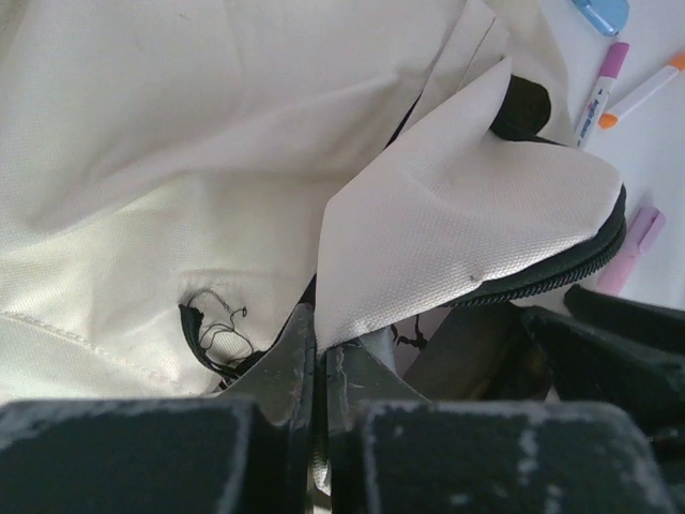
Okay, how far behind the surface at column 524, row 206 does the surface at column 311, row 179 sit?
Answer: 0.084 m.
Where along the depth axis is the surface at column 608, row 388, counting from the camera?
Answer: 0.238 m.
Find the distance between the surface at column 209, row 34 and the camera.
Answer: 0.234 m.
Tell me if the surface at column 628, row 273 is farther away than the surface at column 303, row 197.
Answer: Yes.
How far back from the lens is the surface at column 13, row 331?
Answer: 0.216 m.
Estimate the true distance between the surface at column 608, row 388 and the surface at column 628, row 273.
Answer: 0.241 m.
